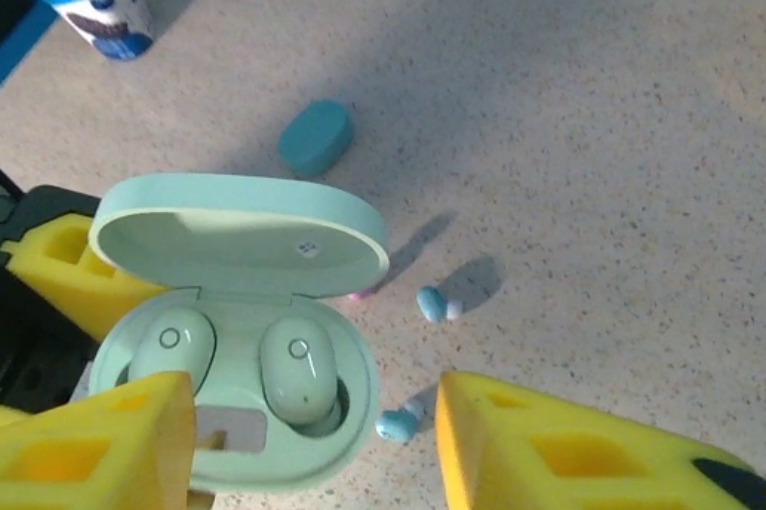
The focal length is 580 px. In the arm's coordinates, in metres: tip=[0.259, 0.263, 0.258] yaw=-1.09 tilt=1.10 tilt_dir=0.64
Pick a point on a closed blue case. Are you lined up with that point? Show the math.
Closed blue case: pixel (316, 137)
Where the gripper would land, going straight down: (352, 435)
Offset right in the image: about -0.062 m
Offset up in the image: about 0.243 m
Image right, in the arm's axes = (cos(yaw), sin(yaw)) = (cos(-1.09), sin(-1.09)) = (0.462, -0.887)
Image up, in the arm's axes = (-sin(yaw), cos(yaw)) = (0.887, 0.462)
Move = offset right * image right + offset up * image up = -0.062 * (0.462, -0.887) + 0.243 * (0.887, 0.462) = (0.187, 0.167) m
New position = tip + move = (0.259, 0.263) + (0.187, 0.167) = (0.446, 0.430) m
Length of the move = sqrt(0.187^2 + 0.167^2) = 0.251 m
Lined up (within 0.02 m)? 0.251 >= 0.02, so no
